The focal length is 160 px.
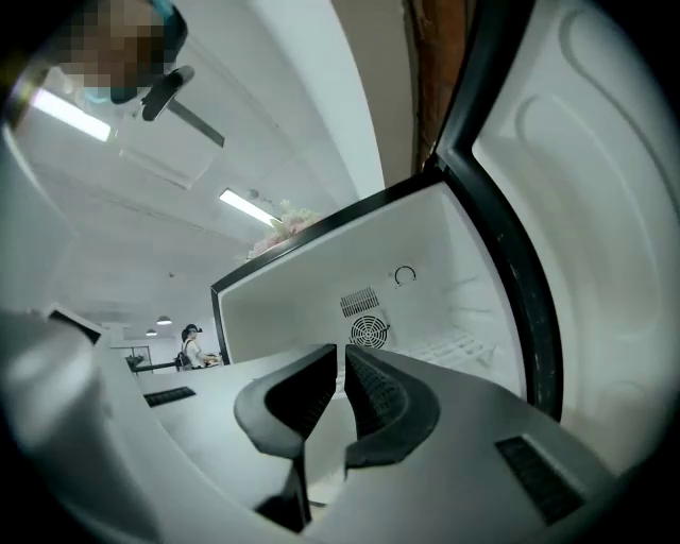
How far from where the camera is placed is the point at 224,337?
223mm

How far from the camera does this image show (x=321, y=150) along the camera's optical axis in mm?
1748

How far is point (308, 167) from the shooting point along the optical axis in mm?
1972

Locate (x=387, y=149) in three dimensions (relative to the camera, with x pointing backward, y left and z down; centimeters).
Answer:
(-32.2, -10.8, -28.4)

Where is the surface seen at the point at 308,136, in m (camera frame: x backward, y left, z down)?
(-1.520, 0.378, -1.523)

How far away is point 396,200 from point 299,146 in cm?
208.2

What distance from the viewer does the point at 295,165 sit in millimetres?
1871

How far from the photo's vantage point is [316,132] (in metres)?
1.49

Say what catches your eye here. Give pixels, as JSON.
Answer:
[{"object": "shelf", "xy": [460, 347]}]

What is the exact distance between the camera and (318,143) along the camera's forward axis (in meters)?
1.65

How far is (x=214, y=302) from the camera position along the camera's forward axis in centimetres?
23.3

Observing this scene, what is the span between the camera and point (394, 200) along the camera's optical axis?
161mm
